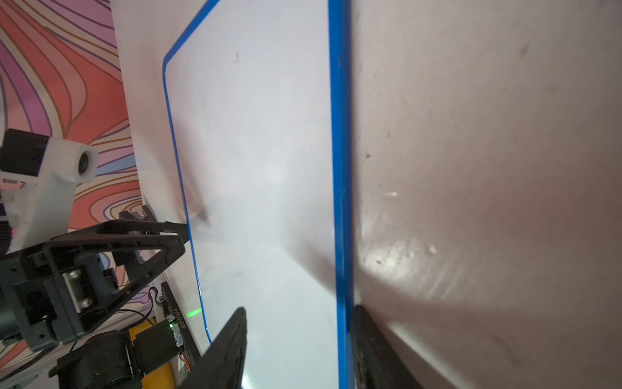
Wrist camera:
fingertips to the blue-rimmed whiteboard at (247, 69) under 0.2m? Yes.
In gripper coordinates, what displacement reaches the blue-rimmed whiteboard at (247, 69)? 0.031m to the left, then 0.092m up, then 0.077m forward.
